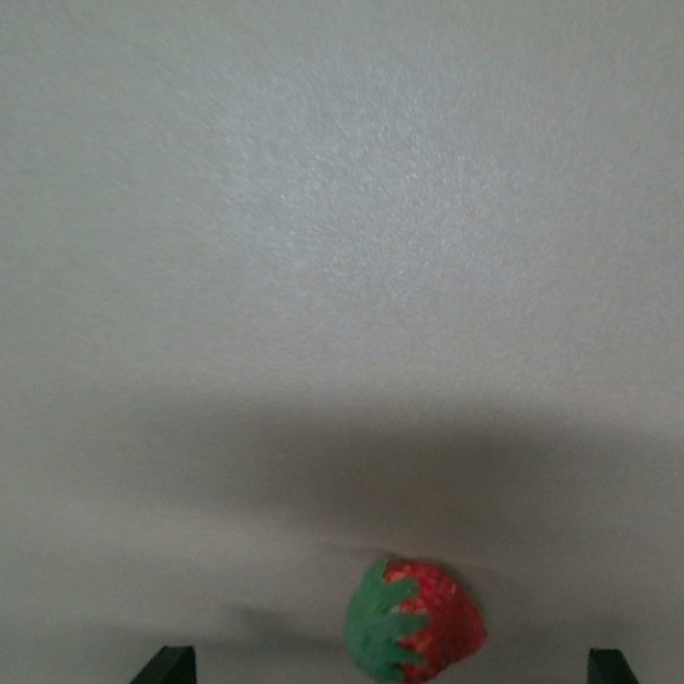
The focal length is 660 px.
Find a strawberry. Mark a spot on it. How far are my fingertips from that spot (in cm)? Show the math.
Where the fingertips would meet: at (393, 663), depth ≈ 16.4 cm
Strawberry: at (413, 621), depth ≈ 16.3 cm
Ahead = object depth - fingertip depth = 16.3 - 16.4 = -0.1 cm
Right of the fingertips ≈ 0.5 cm
Down from the fingertips ≈ -1.1 cm
Straight-line distance = √(ahead² + right² + down²) = √((-0.1)² + 0.5² + (-1.1)²) = 1.2 cm
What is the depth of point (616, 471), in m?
0.179
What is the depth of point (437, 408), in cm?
17.5
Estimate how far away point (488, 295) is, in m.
0.171
